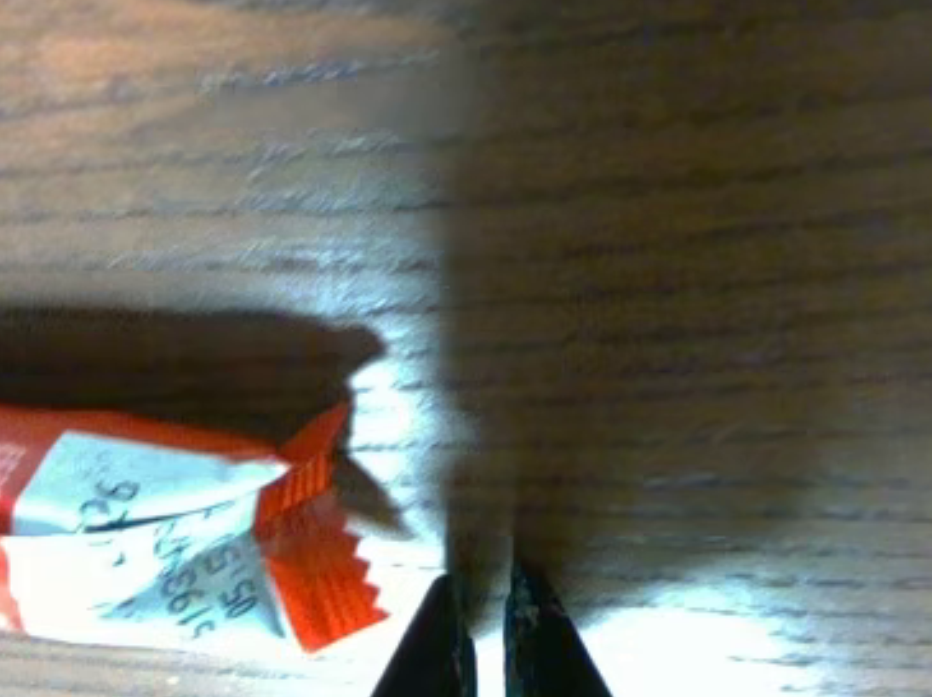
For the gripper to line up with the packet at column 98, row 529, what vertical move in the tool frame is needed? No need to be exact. 2 centimeters up.
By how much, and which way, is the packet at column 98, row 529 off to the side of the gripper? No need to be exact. 4 centimeters left.
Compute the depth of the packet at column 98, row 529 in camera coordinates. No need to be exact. 8 centimeters.
